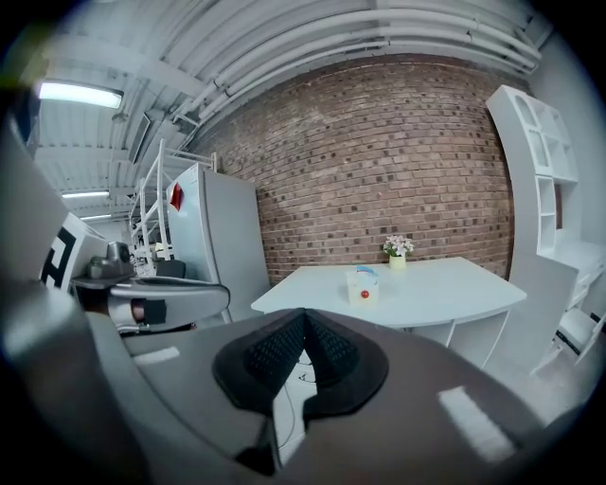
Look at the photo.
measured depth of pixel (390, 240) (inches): 31.7
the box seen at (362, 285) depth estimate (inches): 19.7
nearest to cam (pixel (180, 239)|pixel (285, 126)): pixel (180, 239)
